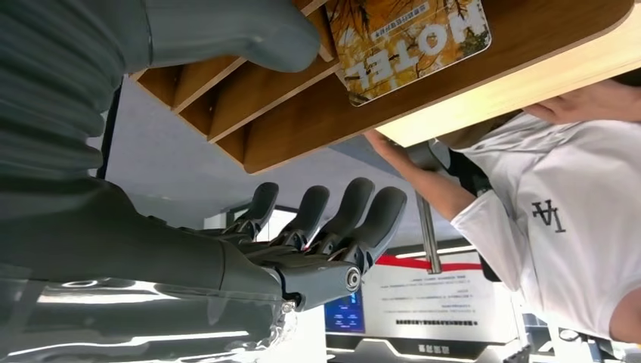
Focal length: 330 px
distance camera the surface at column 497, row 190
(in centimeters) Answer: It's about 75.8 centimeters away.
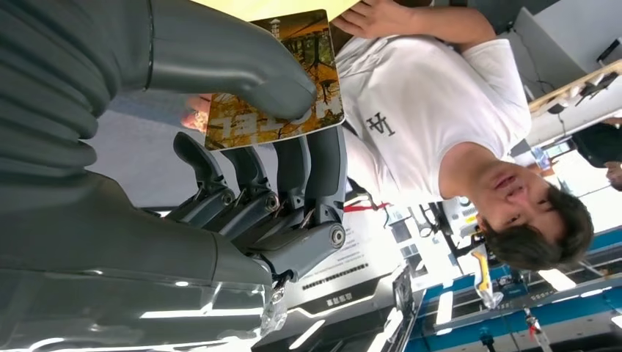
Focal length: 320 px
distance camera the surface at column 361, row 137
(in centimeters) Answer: It's about 86.8 centimeters away.
